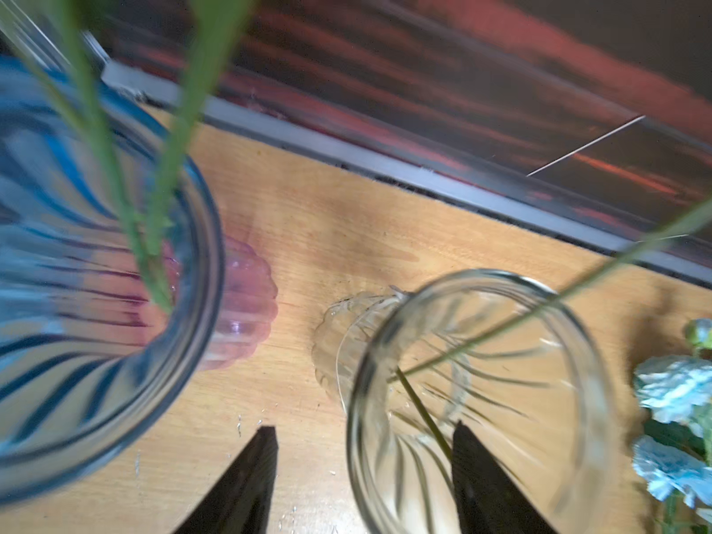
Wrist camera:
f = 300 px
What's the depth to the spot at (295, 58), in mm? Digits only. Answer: 232
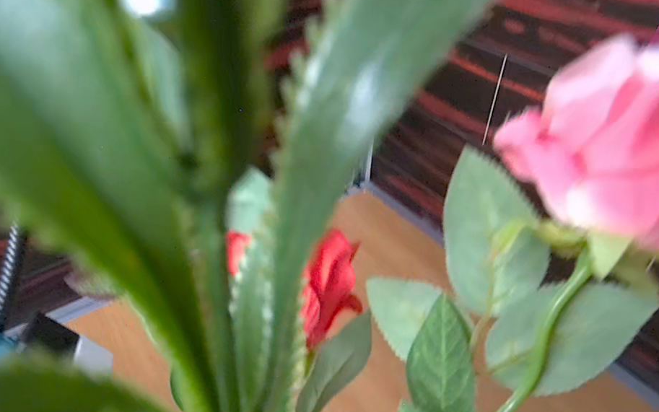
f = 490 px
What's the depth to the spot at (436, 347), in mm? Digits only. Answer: 212
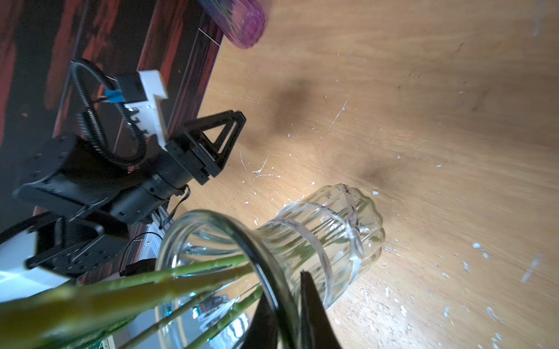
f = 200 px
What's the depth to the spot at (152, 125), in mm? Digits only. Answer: 255
